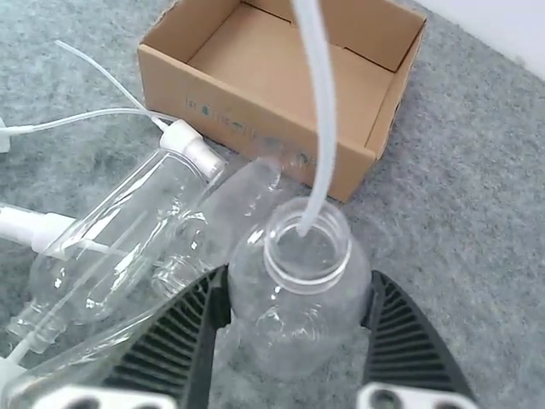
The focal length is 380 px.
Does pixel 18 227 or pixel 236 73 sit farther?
pixel 236 73

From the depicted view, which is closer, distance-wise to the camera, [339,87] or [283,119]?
[283,119]

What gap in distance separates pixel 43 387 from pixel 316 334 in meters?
0.131

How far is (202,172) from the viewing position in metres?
0.235

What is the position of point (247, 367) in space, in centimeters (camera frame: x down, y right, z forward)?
(8.4, -1.7, 20.0)

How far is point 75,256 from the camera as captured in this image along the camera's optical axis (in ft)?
0.656

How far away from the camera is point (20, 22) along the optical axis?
27.4 cm

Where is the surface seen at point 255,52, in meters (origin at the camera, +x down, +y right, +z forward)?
(-0.119, -0.020, 0.299)

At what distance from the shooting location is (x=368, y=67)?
1.031 feet

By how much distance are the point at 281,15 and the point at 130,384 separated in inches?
12.15

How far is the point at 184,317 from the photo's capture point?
0.337 feet

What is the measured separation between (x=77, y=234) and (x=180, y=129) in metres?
0.083

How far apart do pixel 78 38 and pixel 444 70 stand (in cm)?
28.8

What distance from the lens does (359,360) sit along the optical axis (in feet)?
0.693

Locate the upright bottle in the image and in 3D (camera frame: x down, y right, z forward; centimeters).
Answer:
(294, 333), at (4.0, 0.4, 12.1)

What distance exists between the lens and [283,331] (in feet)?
0.397

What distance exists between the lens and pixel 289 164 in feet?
0.779
